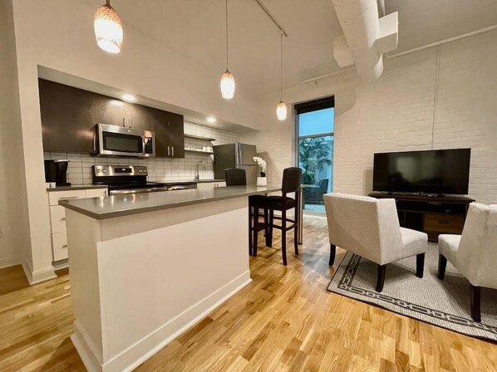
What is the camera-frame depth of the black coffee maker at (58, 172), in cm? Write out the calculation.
Opposite edges: (57, 159), (57, 186)
Real size parallel to the image plane ≈ 30.5 cm
Size in the image = 186 - 159 = 27 px
Focal length ≈ 210 px
Distance = focal length · real size / size in the image = 210 · 30.5 / 27 = 237.2 cm
